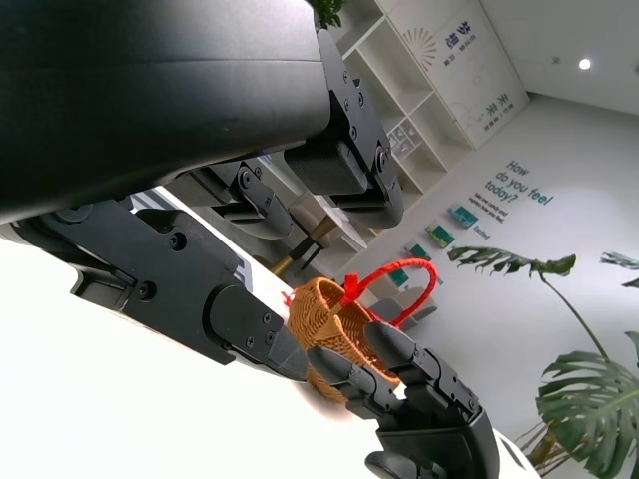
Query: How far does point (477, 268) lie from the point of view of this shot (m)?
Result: 3.17
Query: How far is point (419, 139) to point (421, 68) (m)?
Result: 0.71
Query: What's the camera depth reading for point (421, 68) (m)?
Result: 3.47
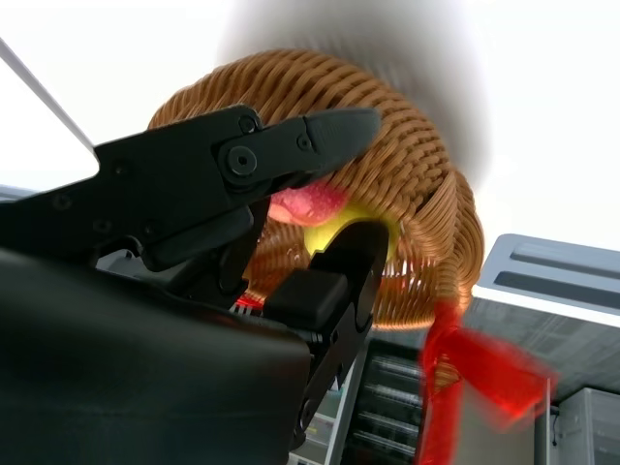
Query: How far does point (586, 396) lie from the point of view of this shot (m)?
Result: 2.38
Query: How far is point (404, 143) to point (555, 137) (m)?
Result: 0.12
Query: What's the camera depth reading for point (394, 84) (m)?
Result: 0.22
